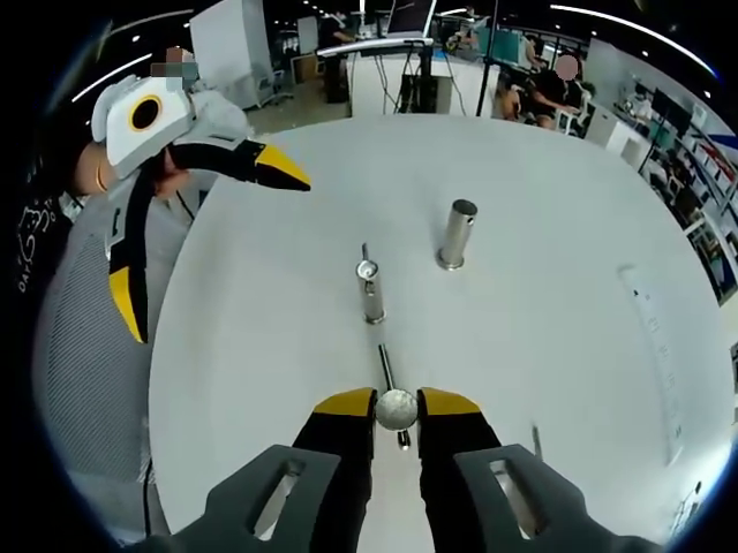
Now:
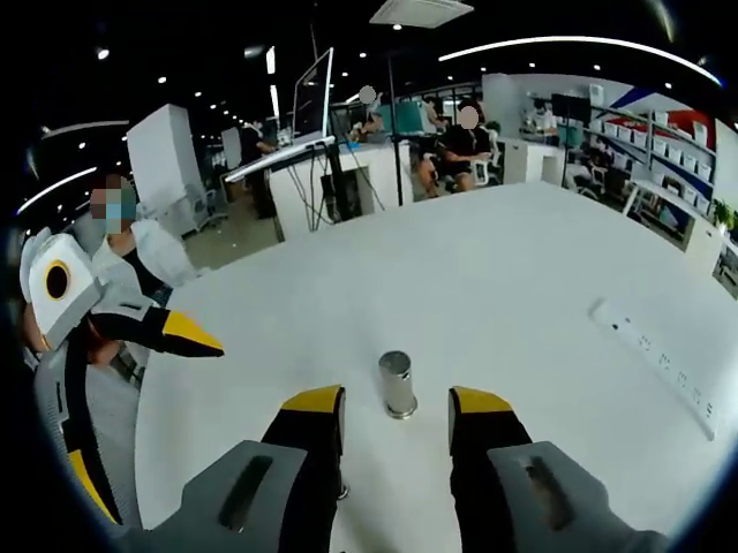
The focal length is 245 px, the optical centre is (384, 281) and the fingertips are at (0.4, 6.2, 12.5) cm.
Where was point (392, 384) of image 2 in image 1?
[454, 228]
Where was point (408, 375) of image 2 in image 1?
[472, 221]
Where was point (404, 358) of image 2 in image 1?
[472, 207]
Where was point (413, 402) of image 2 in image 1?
[460, 260]
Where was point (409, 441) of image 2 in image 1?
[449, 291]
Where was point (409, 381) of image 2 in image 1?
[469, 232]
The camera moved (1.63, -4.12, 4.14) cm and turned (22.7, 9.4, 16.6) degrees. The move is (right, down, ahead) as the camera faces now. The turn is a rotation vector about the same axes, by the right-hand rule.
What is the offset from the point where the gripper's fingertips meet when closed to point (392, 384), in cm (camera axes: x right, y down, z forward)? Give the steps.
Same point in image 1: (454, 228)
Lens distortion: too large to triangulate
Estimated depth ≈ 13.9 cm
Right of the camera ≈ 0.5 cm
Down from the camera ≈ 6.2 cm
Offset = (right, down, depth) - fingertips = (0.5, 6.2, 13.9) - (0.4, 6.2, 12.5) = (0.1, 0.0, 1.4) cm
If I closed now, would that point be between the fingertips? maybe
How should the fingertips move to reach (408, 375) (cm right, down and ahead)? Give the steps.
Same point in image 1: (472, 221)
Lens distortion: too large to triangulate
Estimated depth ≈ 14.0 cm
Right of the camera ≈ 1.5 cm
Down from the camera ≈ 5.7 cm
Offset = (right, down, depth) - fingertips = (1.5, 5.7, 14.0) - (0.4, 6.2, 12.5) = (1.1, -0.5, 1.5) cm
If I closed now, would that point be between the fingertips? maybe
